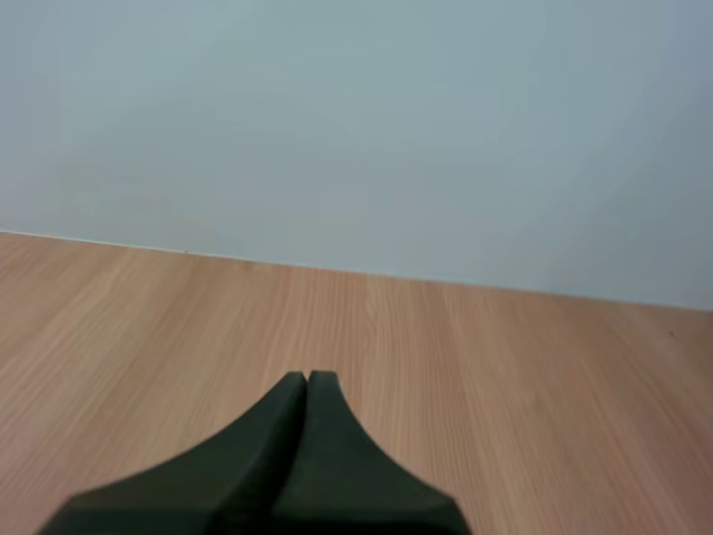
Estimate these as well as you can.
Input: Guess how far the spot at (x=292, y=299) is from the lens. Use cm.
Output: Around 42.8 cm.
Input: Can you tell me whether the spot at (x=42, y=514) or the spot at (x=172, y=220) is closer to the camera?
Output: The spot at (x=42, y=514).
Input: In this photo, does the spot at (x=494, y=385) lie less than 20 cm from the point the shot was taken from?
Output: No.
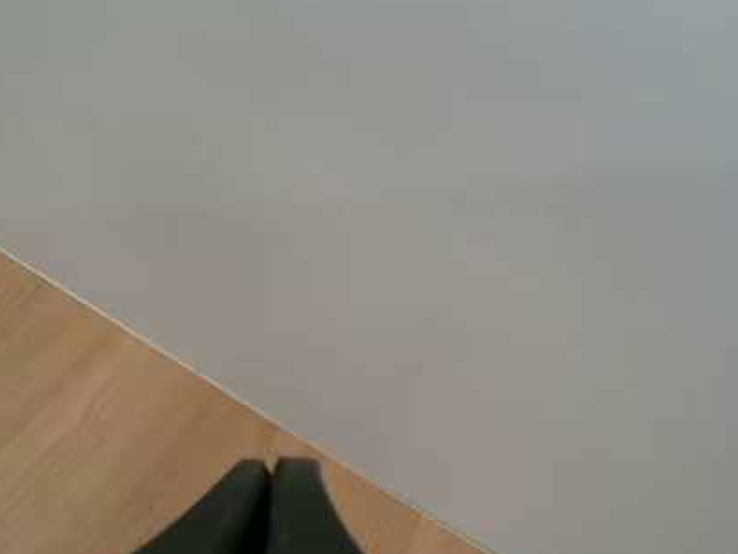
Input: Guess how far the spot at (x=233, y=434) is from the lens. Use cm.
Output: Around 51.4 cm.
Input: Can you tell me whether the spot at (x=206, y=463) or the spot at (x=418, y=285) is closer to the camera?
Output: The spot at (x=418, y=285).
Input: In this photo, does the spot at (x=602, y=72) lie less than 60 cm from the point the shot was taken from?
Output: Yes.
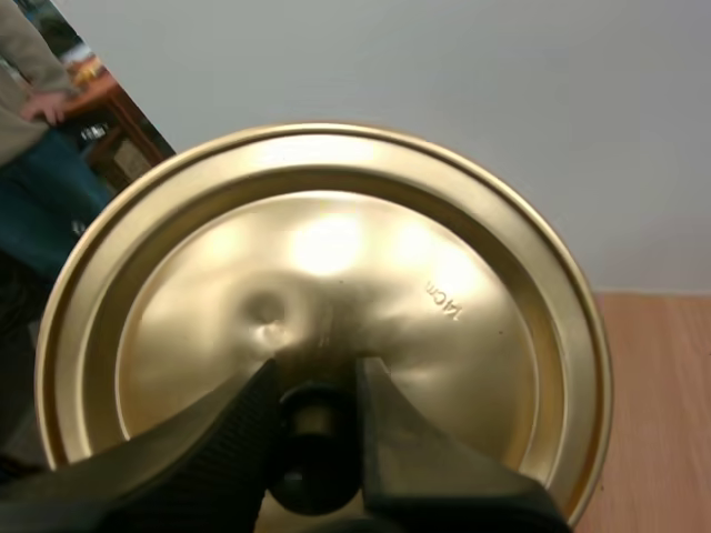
Input: Guess how far the spot at (x=354, y=279) is from the lens. Use cm.
Output: Around 13.9 cm.
Input: Can you tell me whether the spot at (x=133, y=213) or the spot at (x=434, y=121) is closer to the camera?
Output: The spot at (x=133, y=213).
Input: In this photo, does the spot at (x=676, y=61) lie less than 70 cm from the point the shot was taken from?
Output: Yes.
